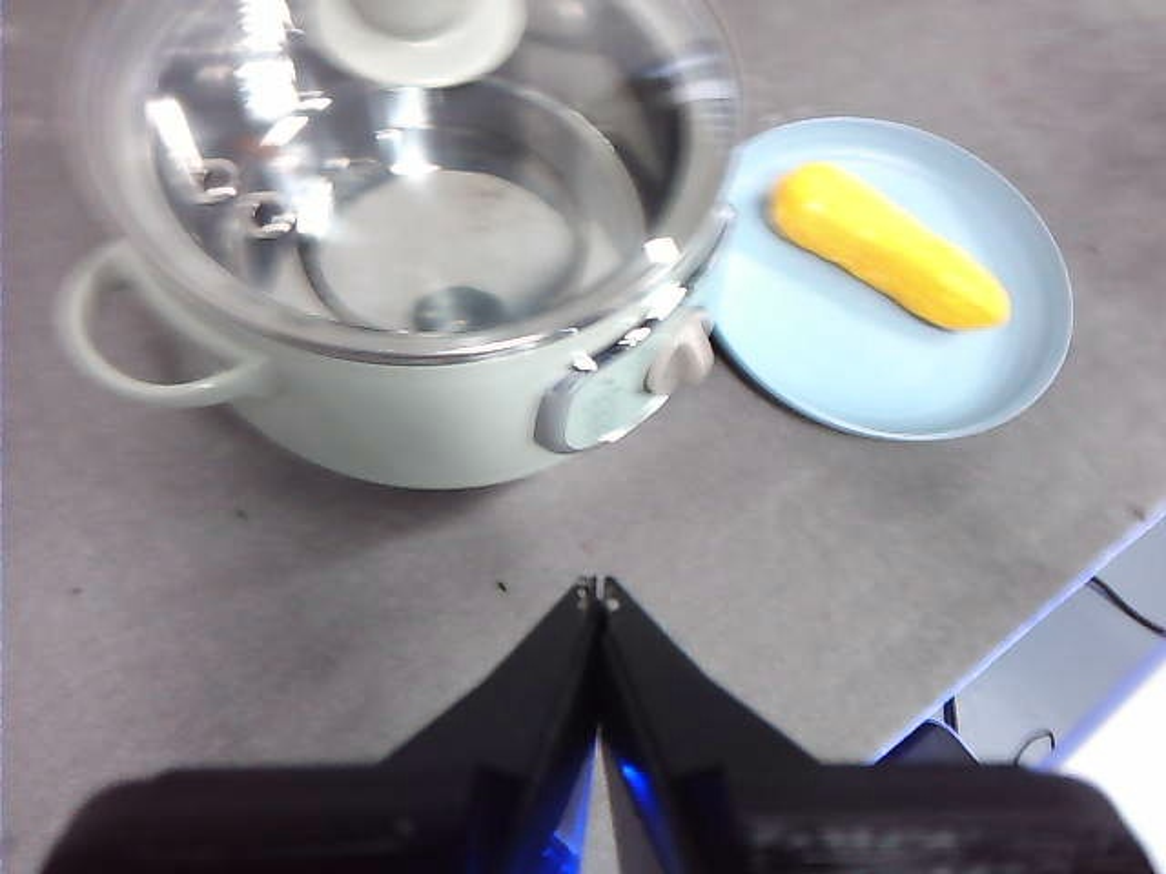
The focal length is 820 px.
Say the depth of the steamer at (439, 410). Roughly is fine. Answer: 29 cm
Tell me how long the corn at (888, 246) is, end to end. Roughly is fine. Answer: 14 cm
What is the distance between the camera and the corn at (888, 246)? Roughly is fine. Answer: 42 cm
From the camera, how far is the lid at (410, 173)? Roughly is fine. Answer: 41 cm
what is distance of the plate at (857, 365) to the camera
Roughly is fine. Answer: 43 cm
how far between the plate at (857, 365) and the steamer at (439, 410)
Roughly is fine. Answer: 24 cm
